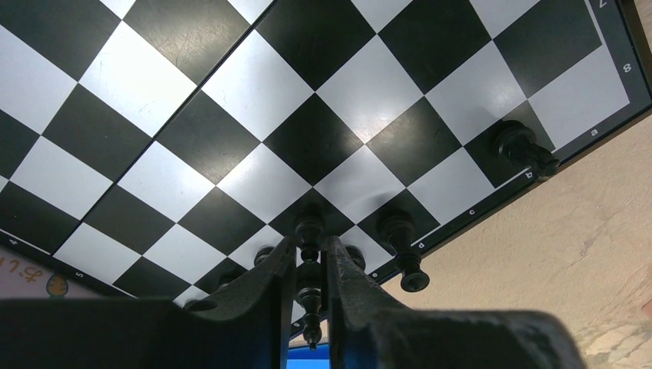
- Where is the black pawn near (517, 147) left-right relative to the gripper fingers, and how far? I need it in inches. Answer in a sentence.
- For the fingers to line up with the black pawn near (517, 147), the hand should shift 3.4 in right.
- Estimate the distance from the fingertips to the board near (202, 115). I need it in inches. Tell me briefly.
- The board near (202, 115) lies roughly 2.8 in from the fingertips.
- How far forward, along the gripper's axis, is the black pawn near (517, 147) from the tips of the jaws? I need it in inches. Answer in a sentence.
- Ignoring sideways offset, the black pawn near (517, 147) is ahead of the fingertips along the approach axis by 0.9 in.
